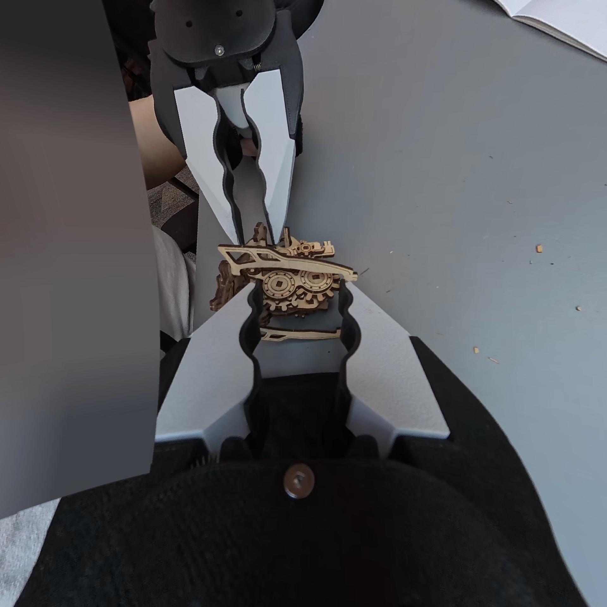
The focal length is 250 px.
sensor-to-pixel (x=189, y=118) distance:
0.16 metres
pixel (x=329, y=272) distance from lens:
0.14 metres
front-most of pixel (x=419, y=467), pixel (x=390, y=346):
pixel (x=419, y=467)
